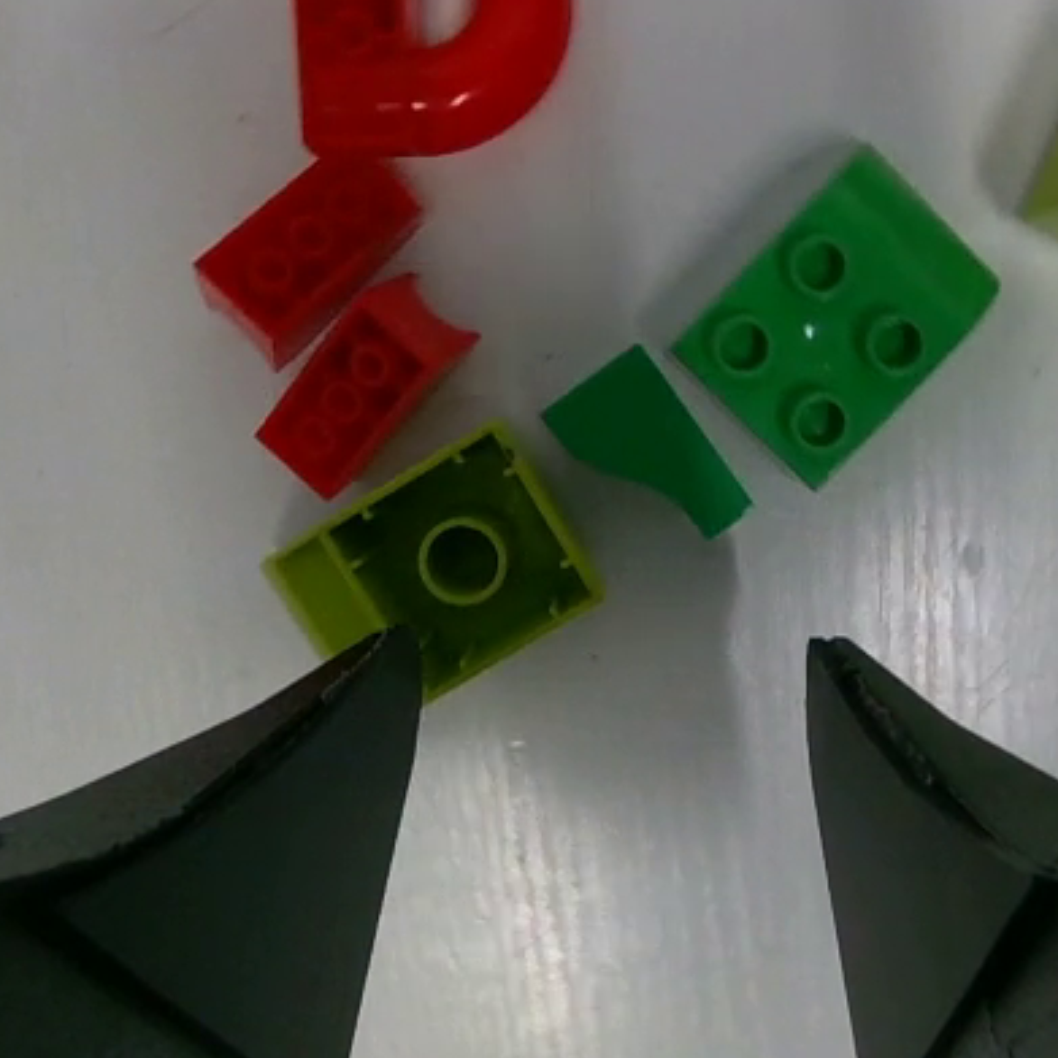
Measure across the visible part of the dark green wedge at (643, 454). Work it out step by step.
Actual size ≈ 3.0 cm
Opposite edges: (587, 376), (703, 536)
Apparent size = sqrt((703 - 587)^2 + (536 - 376)^2) = 198 px
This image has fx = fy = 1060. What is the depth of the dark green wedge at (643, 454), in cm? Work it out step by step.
Distance = focal length * actual size / apparent size = 1060 * 3.0 / 198 = 16.1 cm
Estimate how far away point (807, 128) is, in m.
0.171
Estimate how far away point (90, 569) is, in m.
0.177
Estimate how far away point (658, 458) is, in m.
0.163
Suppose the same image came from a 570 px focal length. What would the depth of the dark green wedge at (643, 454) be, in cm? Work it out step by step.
Distance = focal length * actual size / apparent size = 570 * 3.0 / 198 = 8.6 cm
